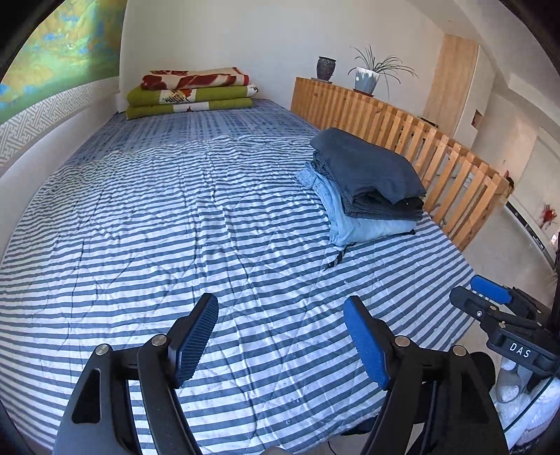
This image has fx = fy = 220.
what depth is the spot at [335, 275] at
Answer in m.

0.361 m, roughly.

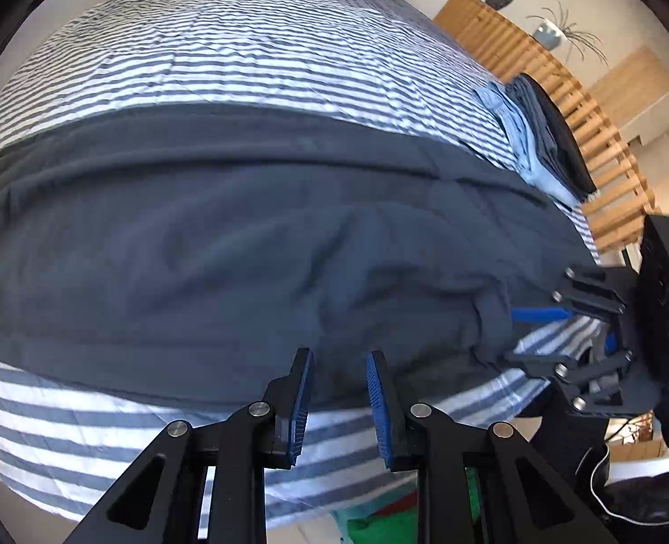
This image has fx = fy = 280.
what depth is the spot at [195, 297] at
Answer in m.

0.156 m, roughly.

